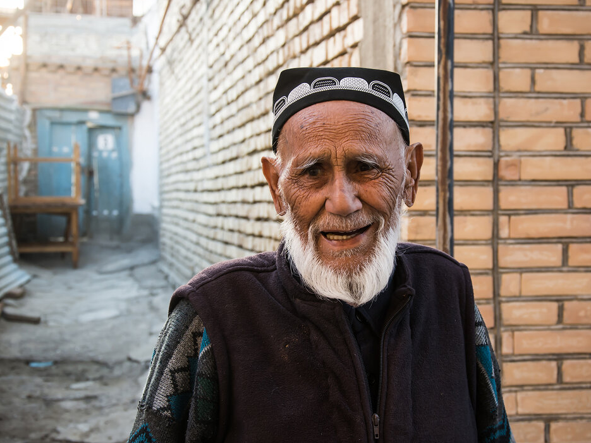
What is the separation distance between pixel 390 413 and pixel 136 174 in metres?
13.4

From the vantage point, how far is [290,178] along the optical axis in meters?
1.37

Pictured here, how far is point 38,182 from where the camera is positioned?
13175mm

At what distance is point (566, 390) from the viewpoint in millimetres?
2315

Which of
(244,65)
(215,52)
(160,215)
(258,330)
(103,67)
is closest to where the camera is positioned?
(258,330)

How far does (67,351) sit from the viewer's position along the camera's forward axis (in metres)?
5.46

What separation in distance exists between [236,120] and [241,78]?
0.36m

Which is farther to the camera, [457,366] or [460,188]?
[460,188]

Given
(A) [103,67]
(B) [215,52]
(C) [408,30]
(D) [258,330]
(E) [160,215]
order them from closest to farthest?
1. (D) [258,330]
2. (C) [408,30]
3. (B) [215,52]
4. (E) [160,215]
5. (A) [103,67]

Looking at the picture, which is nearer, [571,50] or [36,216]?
[571,50]

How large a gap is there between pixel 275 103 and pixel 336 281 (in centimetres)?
52

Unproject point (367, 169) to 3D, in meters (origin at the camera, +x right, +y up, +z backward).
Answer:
(0.18, 0.13, -1.33)

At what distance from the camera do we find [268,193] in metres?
3.63

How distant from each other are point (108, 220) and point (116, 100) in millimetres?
3007

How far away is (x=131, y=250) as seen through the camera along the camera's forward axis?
12377 millimetres

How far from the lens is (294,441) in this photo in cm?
117

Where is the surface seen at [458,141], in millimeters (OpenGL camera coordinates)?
(714, 351, -2308)

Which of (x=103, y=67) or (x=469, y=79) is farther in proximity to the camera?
(x=103, y=67)

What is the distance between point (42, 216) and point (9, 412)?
9.71m

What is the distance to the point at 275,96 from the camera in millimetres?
1474

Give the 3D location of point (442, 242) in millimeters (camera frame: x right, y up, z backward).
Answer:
(568, -83, -2037)

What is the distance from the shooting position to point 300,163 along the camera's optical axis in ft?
4.37

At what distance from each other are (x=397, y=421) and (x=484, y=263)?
132cm
